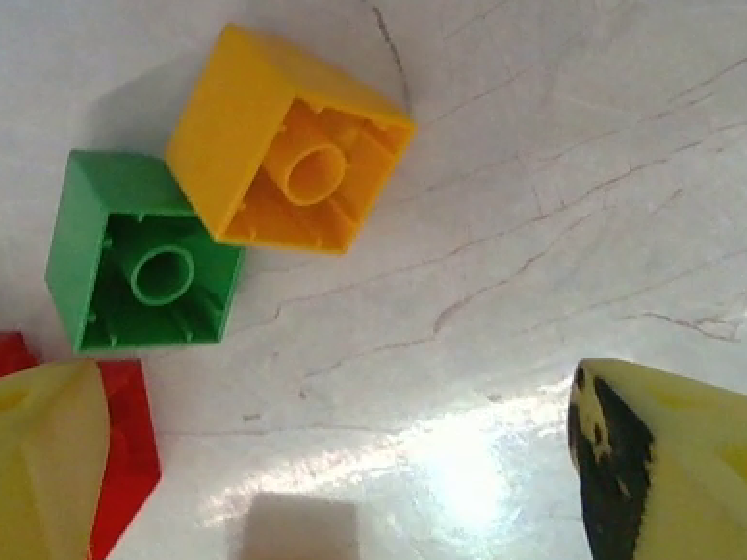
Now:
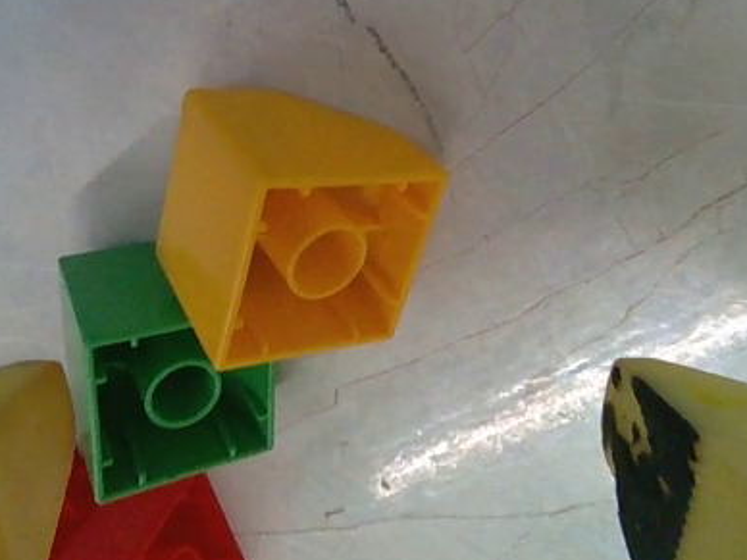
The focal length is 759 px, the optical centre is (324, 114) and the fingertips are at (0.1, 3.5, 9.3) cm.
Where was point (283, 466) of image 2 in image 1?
[215, 371]
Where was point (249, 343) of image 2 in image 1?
[241, 227]
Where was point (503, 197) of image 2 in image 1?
[450, 157]
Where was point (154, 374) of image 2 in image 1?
[143, 253]
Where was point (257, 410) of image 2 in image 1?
[215, 307]
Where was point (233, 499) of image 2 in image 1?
[162, 398]
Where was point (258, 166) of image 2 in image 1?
[289, 78]
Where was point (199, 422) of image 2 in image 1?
[168, 304]
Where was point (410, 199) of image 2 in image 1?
[382, 143]
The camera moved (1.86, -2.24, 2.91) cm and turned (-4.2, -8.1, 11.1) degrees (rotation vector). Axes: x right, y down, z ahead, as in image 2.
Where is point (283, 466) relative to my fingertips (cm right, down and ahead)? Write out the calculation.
Match in image 1: (215, 371)
Lens distortion: small
With the camera's turn undone = (215, 371) rotated by (4.2, 8.1, -11.1) degrees = (368, 315)
Disparity in y = 315 - 466 = -151 px
Pixels from centre = 315 - 114 = 201 px
Depth = (focal length * move down - pixels from centre * move ahead) / disparity = (759 * (-2.24) - 201 * 2.91) / (-151) = (-1700.16 - 584.91) / (-151) = -2285.07 / (-151) = 15.1 cm
Right of the camera = (x - centre x) * depth / focal length = (283 - 324) * 15.1 / 759 = -0.8 cm
Down from the camera = (y - centre y) * depth / focal length = (466 - 114) * 15.1 / 759 = 7.0 cm
Offset = (right, down, depth) - fingertips = (-0.8, 7.0, 15.1) - (0.1, 3.5, 9.3) = (-0.9, 3.5, 5.8) cm
Between the fingers? no
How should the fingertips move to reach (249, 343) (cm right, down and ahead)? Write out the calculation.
Match in image 1: (241, 227)
Lens distortion: small
With the camera's turn undone = (241, 227) rotated by (4.2, 8.1, -11.1) degrees = (366, 174)
Disparity in y = 174 - 343 = -169 px
Pixels from centre = 174 - 114 = 60 px
Depth = (focal length * move down - pixels from centre * move ahead) / disparity = (759 * (-2.24) - 60 * 2.91) / (-169) = (-1700.16 - 174.6) / (-169) = -1874.76 / (-169) = 11.1 cm
Right of the camera = (x - centre x) * depth / focal length = (249 - 324) * 11.1 / 759 = -1.1 cm
Down from the camera = (y - centre y) * depth / focal length = (343 - 114) * 11.1 / 759 = 3.3 cm
Offset = (right, down, depth) - fingertips = (-1.1, 3.3, 11.1) - (0.1, 3.5, 9.3) = (-1.2, -0.2, 1.8) cm
Between the fingers? no
